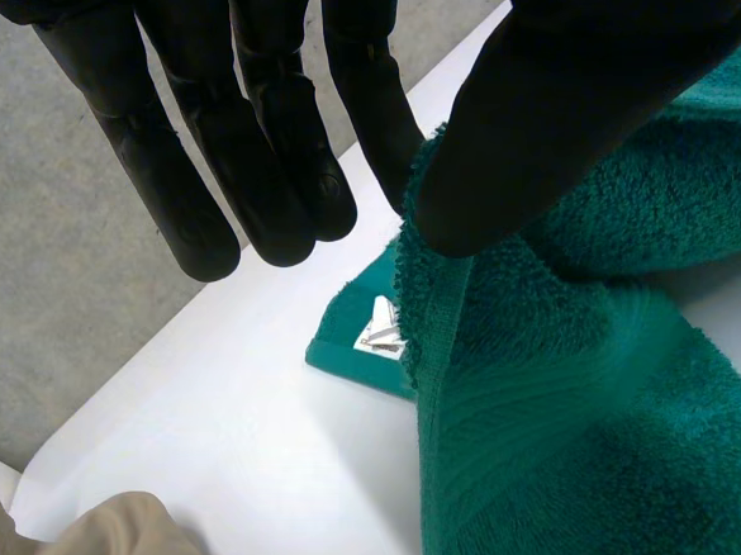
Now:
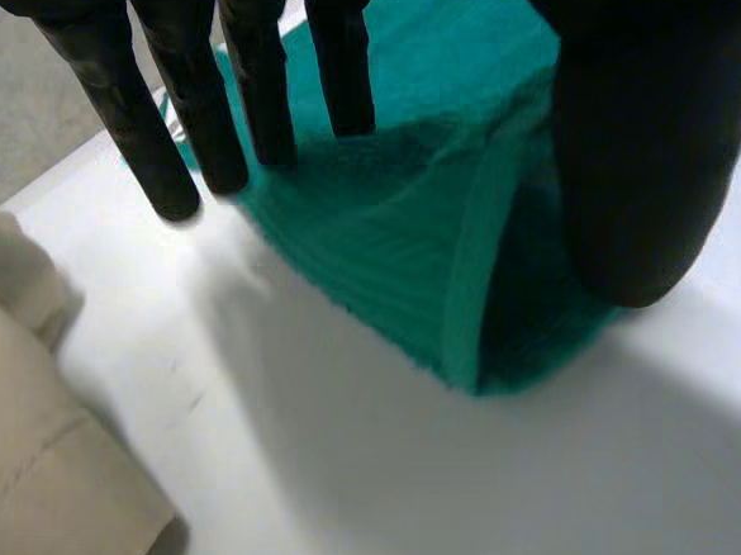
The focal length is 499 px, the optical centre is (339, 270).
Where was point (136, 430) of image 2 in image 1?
out of view
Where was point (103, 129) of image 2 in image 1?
[189, 301]
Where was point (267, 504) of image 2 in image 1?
out of view
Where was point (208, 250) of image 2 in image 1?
[338, 546]
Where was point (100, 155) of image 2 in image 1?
[195, 343]
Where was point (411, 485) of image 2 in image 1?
out of view
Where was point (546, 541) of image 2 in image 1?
out of view
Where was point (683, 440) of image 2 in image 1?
out of view
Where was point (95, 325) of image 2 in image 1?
out of view
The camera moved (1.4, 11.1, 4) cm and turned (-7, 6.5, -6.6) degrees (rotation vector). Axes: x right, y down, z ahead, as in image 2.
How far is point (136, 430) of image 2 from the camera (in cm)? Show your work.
Match in image 1: out of view, so can't triangulate
Depth: about 15.0 cm
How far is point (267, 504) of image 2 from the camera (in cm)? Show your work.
Match in image 1: out of view, so can't triangulate
Depth: about 11.0 cm
